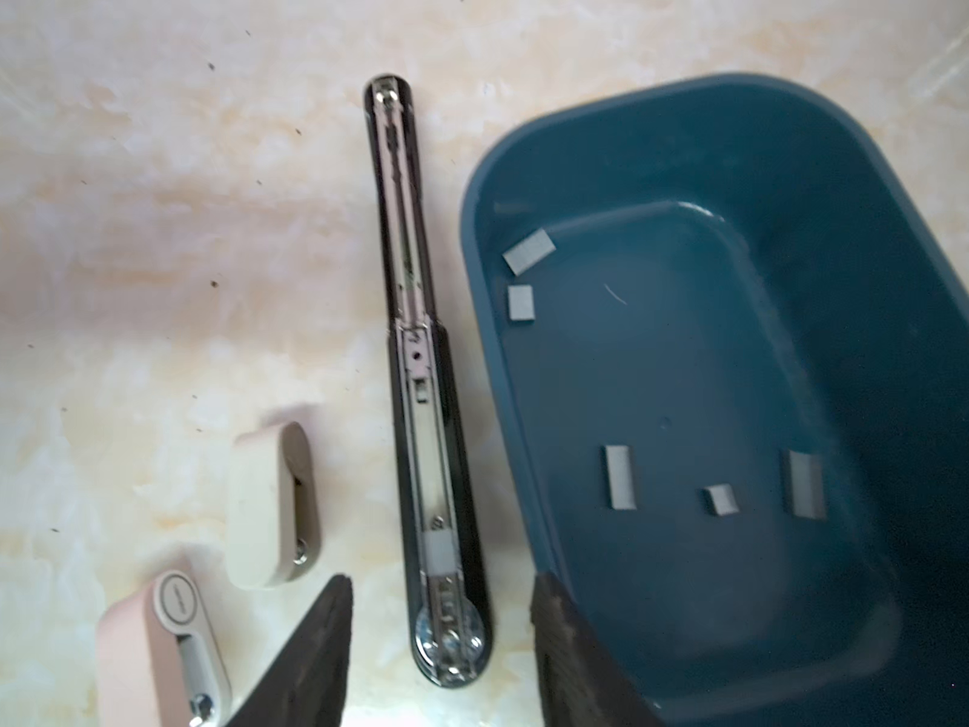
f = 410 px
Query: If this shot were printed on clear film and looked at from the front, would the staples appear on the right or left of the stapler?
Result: Right
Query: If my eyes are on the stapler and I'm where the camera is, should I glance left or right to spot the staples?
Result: Right
